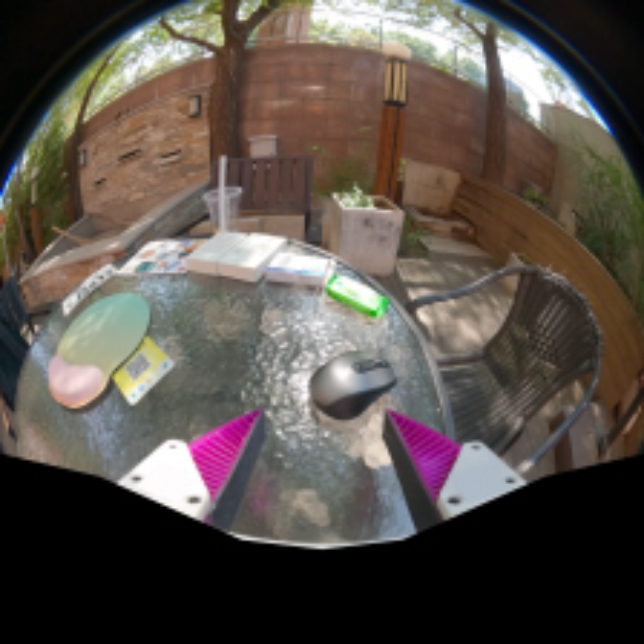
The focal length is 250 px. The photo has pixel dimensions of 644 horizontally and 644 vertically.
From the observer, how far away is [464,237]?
8.865 ft

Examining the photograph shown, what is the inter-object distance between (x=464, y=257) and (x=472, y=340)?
1.336 m

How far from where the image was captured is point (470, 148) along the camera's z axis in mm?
2521

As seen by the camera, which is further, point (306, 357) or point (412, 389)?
point (306, 357)

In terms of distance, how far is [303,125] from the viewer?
2.402 m

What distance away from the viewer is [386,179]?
1831 mm

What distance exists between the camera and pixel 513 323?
0.657 meters

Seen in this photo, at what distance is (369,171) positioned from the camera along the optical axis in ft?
9.445

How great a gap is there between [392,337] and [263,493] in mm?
241

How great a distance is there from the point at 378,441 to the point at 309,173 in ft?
3.540

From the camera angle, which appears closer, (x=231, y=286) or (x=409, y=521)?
(x=409, y=521)

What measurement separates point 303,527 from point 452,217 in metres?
3.794

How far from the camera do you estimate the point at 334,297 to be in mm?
367

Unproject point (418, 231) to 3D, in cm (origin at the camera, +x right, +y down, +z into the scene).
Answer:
(107.1, -100.2, 254.4)

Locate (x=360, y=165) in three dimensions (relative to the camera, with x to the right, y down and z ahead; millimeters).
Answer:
(505, -2045, 2821)

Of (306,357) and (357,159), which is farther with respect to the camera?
(357,159)

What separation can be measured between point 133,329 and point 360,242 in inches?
60.50

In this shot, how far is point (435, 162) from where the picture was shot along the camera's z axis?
2732mm

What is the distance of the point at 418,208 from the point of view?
3.026 metres

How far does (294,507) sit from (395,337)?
9.37 inches

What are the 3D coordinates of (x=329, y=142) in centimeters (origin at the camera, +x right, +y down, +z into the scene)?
(8.7, -226.1, 259.1)

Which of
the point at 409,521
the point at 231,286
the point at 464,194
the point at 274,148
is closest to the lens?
the point at 409,521

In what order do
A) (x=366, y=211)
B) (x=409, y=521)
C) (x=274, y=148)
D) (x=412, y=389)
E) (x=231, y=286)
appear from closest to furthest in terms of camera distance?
(x=409, y=521) < (x=412, y=389) < (x=231, y=286) < (x=366, y=211) < (x=274, y=148)
